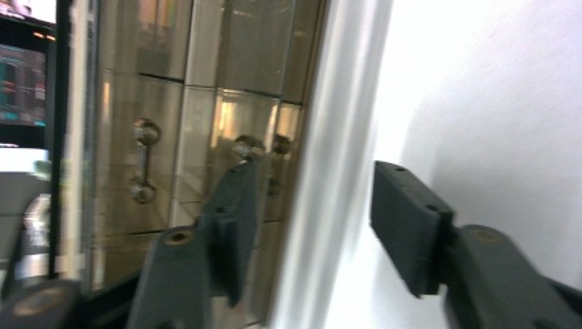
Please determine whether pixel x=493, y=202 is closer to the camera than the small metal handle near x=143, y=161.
Yes.

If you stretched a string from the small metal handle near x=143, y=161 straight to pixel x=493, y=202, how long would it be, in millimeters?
Around 135 millimeters.

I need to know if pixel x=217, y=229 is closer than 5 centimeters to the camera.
No.

